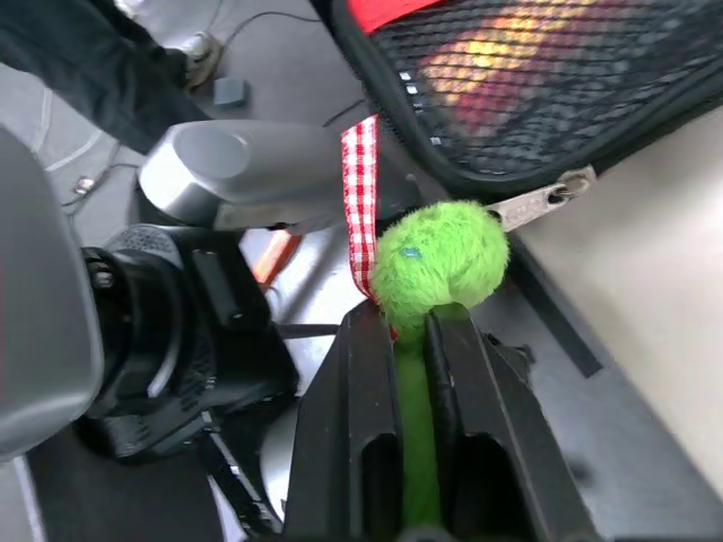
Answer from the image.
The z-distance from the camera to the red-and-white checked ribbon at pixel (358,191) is 9.3 cm.
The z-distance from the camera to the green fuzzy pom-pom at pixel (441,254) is 9.3 cm.
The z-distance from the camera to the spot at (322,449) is 6.2 cm.
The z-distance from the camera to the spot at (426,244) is 9.4 cm.
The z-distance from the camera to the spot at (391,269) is 9.1 cm.
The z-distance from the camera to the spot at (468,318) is 8.3 cm.
